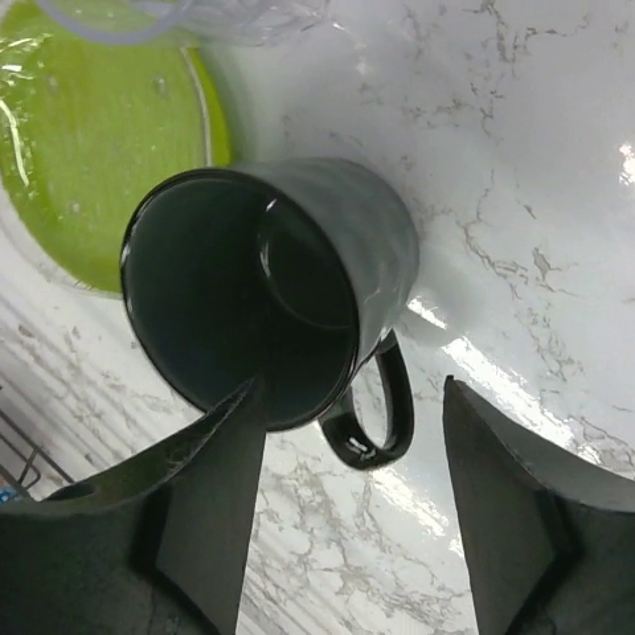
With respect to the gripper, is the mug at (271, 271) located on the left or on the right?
Left.
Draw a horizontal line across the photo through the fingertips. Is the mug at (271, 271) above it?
Yes.
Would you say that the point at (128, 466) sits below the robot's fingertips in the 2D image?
Yes.
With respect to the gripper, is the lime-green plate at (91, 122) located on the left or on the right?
Left.
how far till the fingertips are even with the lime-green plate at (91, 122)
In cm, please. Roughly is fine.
16 centimetres.
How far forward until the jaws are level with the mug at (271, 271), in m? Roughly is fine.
0.10 metres.
